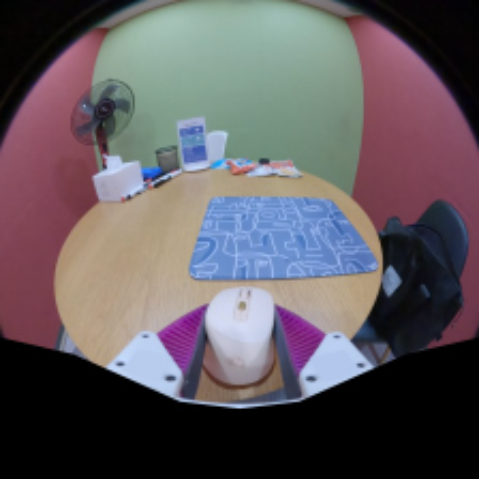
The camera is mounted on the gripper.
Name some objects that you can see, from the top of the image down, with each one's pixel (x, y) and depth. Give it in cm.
1. white sign stand: [191, 133]; 57.0 cm
2. dark mesh pen holder: [167, 157]; 60.0 cm
3. snack packet: [221, 163]; 69.7 cm
4. snack packet: [240, 165]; 59.5 cm
5. snack packet: [287, 167]; 63.1 cm
6. snack packet: [264, 170]; 61.0 cm
7. white tissue box: [110, 184]; 44.8 cm
8. blue patterned mouse pad: [240, 238]; 31.3 cm

